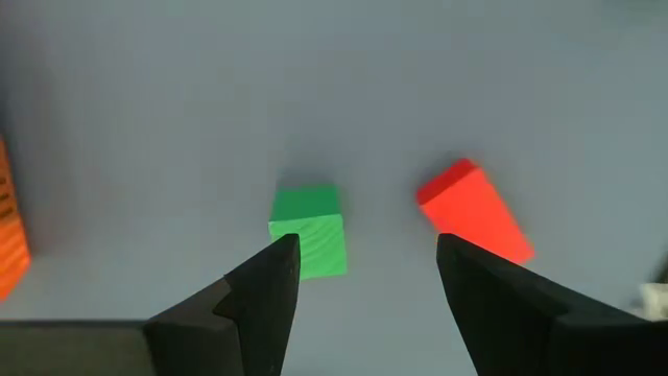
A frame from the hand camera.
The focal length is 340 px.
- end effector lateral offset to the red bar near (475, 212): right by 6.0 centimeters
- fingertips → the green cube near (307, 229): 4.7 centimeters
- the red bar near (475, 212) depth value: 17.1 centimeters
